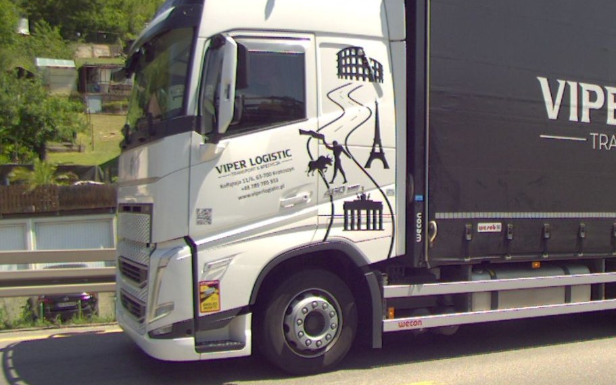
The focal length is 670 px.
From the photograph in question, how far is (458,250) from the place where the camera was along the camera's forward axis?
258 inches

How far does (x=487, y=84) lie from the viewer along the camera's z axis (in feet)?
21.9

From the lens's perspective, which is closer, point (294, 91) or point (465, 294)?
point (294, 91)

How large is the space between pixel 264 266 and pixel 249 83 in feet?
9.47

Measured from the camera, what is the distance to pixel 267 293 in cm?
588

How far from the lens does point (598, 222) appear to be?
7182 mm

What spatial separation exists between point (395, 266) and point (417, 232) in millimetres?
428

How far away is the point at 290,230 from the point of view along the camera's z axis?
5.85m

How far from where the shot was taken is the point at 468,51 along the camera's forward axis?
6.63m

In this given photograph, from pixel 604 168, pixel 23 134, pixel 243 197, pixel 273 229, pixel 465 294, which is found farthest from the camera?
pixel 23 134

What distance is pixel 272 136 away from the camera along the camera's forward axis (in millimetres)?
5934

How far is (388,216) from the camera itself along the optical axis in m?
6.46

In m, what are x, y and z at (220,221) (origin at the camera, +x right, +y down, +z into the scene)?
(-0.86, 0.28, 6.82)

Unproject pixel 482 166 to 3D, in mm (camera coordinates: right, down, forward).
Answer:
(1761, -247, 6564)

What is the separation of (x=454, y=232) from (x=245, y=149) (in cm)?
218

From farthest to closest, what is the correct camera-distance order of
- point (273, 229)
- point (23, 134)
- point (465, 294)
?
point (23, 134), point (465, 294), point (273, 229)

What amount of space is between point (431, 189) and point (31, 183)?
892 inches

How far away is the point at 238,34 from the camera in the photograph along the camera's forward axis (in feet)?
23.2

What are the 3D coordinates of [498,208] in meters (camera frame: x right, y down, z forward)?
(1.87, 0.14, 6.36)

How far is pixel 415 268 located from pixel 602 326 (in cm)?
289

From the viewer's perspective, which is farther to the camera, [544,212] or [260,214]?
[544,212]

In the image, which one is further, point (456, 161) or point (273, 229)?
point (456, 161)

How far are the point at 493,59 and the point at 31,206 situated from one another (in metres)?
22.8
